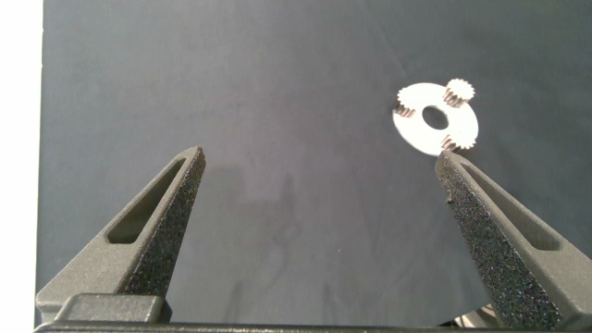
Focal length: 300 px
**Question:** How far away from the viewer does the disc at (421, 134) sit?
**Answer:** approximately 47.5 cm

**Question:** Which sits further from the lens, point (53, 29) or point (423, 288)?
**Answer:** point (53, 29)

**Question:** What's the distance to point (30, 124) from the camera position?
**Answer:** approximately 42.2 cm

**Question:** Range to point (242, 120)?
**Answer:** approximately 45.9 cm

